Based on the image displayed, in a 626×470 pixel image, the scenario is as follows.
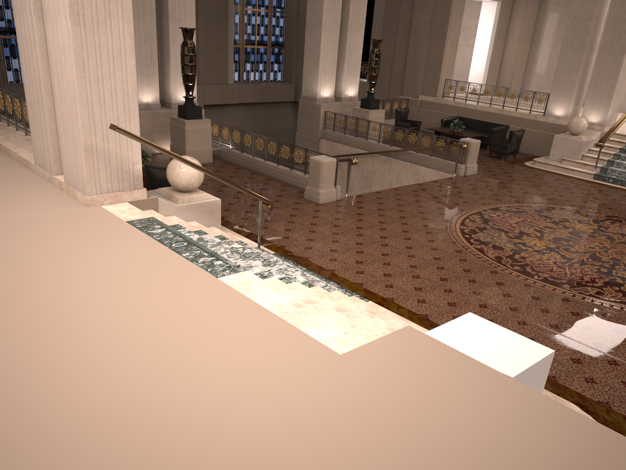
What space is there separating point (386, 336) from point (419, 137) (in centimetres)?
1118

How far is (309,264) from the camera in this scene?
7989 millimetres

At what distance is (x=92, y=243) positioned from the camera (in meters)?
5.57

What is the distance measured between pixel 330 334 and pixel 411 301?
122 inches

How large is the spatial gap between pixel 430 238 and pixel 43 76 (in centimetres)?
603

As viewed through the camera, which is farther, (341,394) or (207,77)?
(207,77)

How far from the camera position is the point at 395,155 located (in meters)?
15.3

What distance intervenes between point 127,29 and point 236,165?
6.89 metres

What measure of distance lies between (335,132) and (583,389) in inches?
490

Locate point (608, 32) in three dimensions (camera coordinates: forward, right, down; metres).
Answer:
(15.44, 7.68, -5.22)

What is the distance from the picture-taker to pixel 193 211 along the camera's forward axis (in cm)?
759

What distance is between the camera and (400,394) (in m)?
3.53

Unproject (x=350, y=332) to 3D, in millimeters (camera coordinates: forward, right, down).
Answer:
(4251, 284, 741)

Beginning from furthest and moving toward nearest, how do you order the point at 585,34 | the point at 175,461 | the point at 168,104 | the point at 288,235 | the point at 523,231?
the point at 585,34
the point at 168,104
the point at 523,231
the point at 288,235
the point at 175,461

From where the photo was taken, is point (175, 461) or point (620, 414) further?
point (620, 414)

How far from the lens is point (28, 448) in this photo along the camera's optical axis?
9.28 feet

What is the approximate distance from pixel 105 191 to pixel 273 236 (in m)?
2.96

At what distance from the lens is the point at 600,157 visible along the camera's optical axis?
15.1 metres

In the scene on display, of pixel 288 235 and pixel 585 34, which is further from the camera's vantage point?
pixel 585 34

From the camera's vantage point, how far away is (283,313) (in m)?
4.46

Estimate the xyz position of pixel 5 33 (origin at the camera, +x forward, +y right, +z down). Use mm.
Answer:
(17808, -9302, -6055)

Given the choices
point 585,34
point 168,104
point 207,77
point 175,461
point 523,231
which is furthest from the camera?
point 207,77

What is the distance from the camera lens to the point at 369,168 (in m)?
16.0
